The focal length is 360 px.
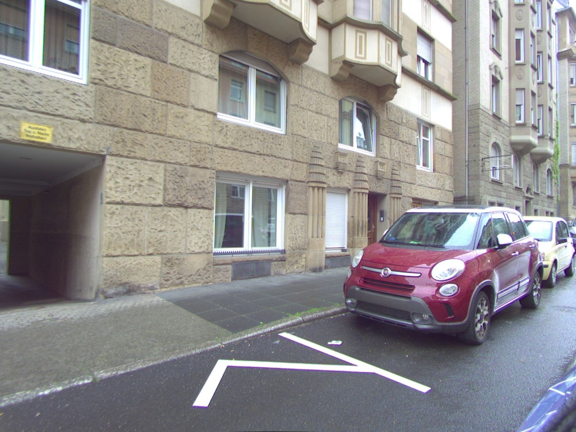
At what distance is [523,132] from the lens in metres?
19.9

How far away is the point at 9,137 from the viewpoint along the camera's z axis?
15.8 feet

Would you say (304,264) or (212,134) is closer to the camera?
(212,134)

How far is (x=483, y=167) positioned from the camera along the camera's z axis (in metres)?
16.9

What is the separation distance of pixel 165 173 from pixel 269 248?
3.00m

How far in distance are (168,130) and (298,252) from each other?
4.08m

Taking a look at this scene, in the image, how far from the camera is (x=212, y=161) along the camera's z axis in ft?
23.2

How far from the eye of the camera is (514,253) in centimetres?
527

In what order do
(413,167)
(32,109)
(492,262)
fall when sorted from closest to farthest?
1. (492,262)
2. (32,109)
3. (413,167)

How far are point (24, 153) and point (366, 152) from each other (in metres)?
8.44

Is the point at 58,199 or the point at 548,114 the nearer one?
the point at 58,199

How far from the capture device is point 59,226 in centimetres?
841

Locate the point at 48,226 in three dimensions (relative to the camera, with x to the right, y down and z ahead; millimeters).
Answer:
(-6642, 288, 9626)

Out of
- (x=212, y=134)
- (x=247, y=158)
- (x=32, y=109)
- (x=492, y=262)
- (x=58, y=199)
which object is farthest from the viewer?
(x=58, y=199)

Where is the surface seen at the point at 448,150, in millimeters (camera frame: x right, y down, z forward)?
(6331, -2499, 14380)

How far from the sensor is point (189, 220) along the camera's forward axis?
6.74 metres

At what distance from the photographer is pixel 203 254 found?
696 centimetres

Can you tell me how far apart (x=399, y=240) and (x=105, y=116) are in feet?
16.6

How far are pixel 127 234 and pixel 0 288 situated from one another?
233 inches

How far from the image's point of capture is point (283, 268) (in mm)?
8333

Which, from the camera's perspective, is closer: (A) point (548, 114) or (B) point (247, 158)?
(B) point (247, 158)

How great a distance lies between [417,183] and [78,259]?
1066cm

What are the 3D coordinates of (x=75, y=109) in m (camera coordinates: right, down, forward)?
(-3.31, -1.59, 5.41)
